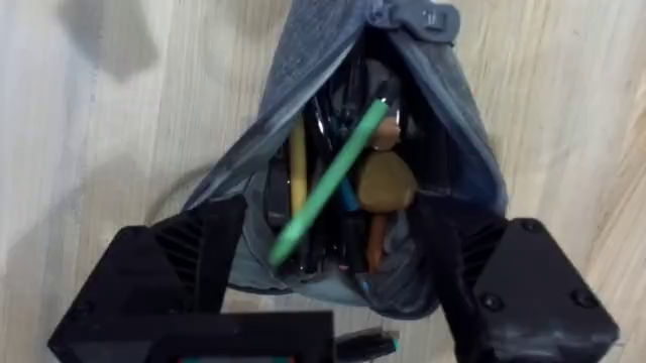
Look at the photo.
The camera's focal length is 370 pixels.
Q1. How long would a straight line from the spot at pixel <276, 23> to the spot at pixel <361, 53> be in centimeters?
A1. 8.0 cm.

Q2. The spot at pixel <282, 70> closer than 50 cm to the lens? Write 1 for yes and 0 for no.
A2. 1

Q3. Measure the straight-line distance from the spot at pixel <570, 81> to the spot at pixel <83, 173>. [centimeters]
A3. 34.5 cm.

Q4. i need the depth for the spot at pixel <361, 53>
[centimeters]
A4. 20.3 cm.

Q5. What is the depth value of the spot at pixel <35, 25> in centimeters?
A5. 25.2 cm.

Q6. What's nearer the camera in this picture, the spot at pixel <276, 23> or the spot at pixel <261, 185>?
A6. The spot at pixel <261, 185>.

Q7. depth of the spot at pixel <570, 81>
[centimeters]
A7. 25.1 cm.

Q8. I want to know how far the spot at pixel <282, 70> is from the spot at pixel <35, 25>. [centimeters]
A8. 19.0 cm.

